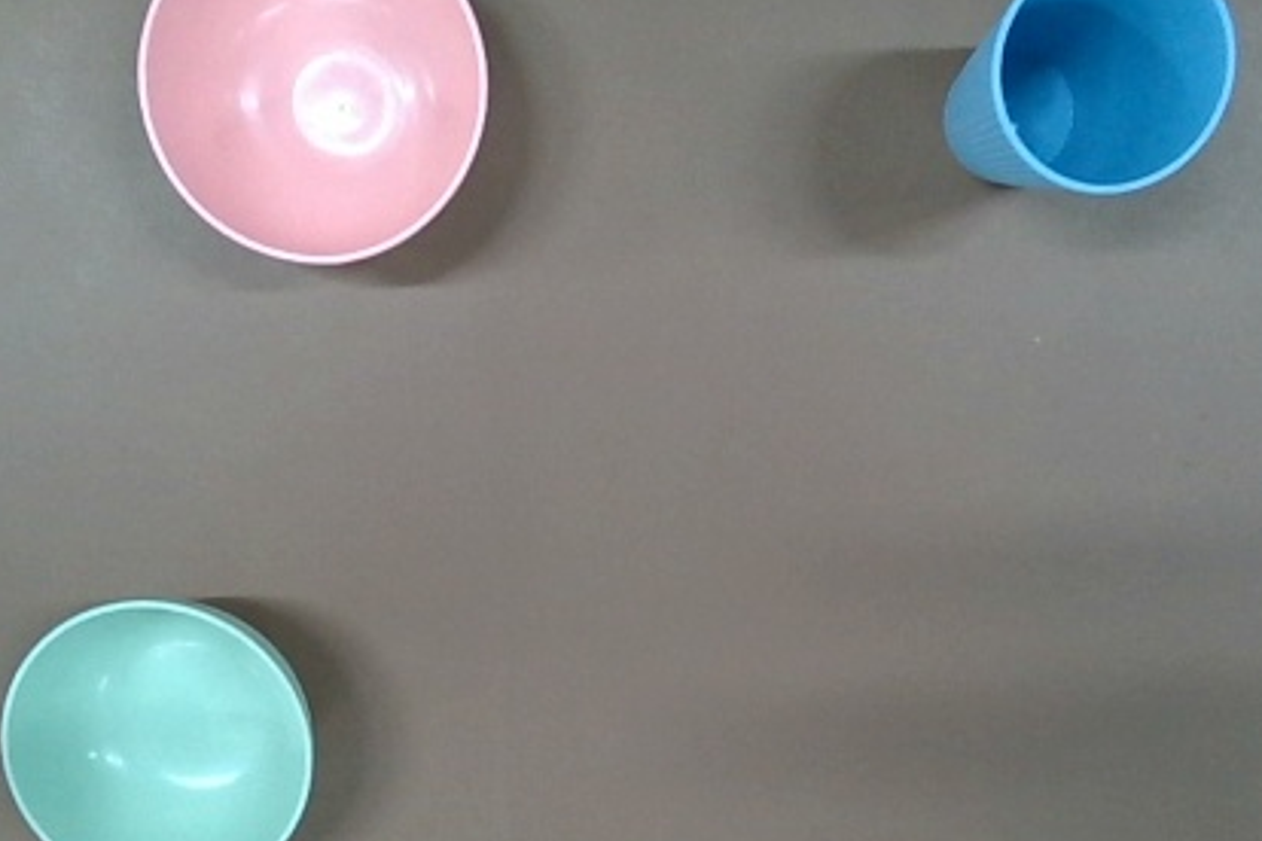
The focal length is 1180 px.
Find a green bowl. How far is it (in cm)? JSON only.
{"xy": [153, 723], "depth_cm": 55.4}
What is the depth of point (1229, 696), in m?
0.547
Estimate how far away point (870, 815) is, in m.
0.562
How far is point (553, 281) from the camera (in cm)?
51.9
